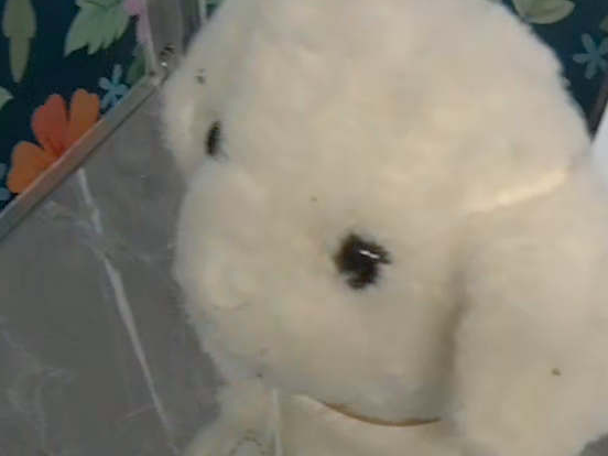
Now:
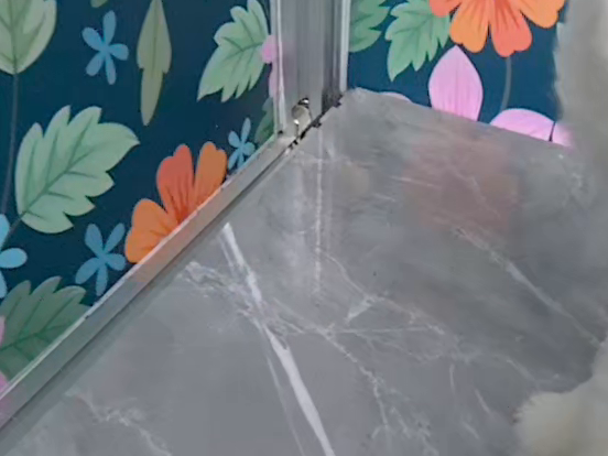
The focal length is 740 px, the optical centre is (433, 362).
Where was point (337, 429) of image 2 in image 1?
[148, 329]
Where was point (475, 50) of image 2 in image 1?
hidden
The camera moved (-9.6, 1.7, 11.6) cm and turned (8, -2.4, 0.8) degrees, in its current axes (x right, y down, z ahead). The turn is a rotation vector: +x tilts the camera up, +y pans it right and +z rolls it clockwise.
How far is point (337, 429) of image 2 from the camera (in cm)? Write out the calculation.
Match in image 1: (148, 329)
Lens distortion: small
Without the rotation = (148, 329) rotated by (-8, 2.4, -0.8) degrees = (182, 436)
Parallax in x = 182 - 337 = -155 px
Pixels from centre = 182 - 433 = -251 px
Depth = (focal length * move right - pixels from centre * move ahead) / parallax = (740 * (-9.6) - (-251) * 11.6) / (-155) = (-7104 - (-2911.6)) / (-155) = -4192.4 / (-155) = 27.0 cm
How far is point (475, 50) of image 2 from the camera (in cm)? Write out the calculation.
Match in image 1: hidden, so can't triangulate
Estimated depth ~ 44.9 cm
